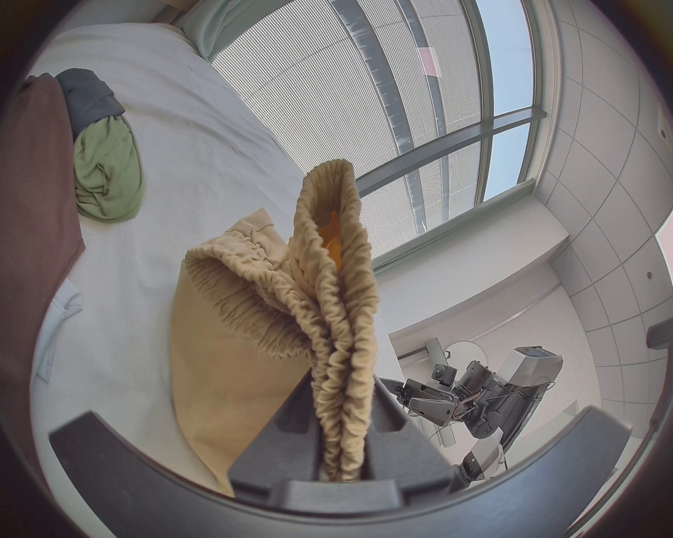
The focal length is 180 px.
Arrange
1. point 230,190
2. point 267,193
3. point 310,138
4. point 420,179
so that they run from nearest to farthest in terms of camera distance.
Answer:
point 230,190
point 267,193
point 310,138
point 420,179

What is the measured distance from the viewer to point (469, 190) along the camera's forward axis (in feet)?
5.644

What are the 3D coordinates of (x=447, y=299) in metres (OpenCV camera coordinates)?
(1.206, 0.324, 1.789)

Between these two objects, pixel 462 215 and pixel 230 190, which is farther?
pixel 462 215

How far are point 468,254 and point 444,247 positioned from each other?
0.299 m

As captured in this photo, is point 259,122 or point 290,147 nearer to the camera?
point 259,122

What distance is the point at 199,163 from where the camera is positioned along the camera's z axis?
0.869 ft

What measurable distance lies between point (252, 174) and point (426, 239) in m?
1.941

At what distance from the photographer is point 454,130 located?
115.2 centimetres

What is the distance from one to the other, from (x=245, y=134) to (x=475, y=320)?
9.725 feet

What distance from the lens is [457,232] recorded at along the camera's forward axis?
191.4cm

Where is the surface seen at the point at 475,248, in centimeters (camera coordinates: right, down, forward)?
(161.4, -24.6, 178.7)

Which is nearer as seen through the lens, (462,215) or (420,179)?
(420,179)

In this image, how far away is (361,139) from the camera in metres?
1.119

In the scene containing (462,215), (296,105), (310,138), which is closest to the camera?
(296,105)

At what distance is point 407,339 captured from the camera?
2.381 metres

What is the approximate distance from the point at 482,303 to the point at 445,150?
6.727 feet

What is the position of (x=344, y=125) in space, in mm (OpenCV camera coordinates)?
(50, -945, 1001)

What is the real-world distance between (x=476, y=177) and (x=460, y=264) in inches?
40.52

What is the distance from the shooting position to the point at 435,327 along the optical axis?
7.448 feet

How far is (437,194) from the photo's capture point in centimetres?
163.6

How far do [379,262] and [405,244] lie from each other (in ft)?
1.198

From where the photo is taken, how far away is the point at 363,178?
54.82 inches
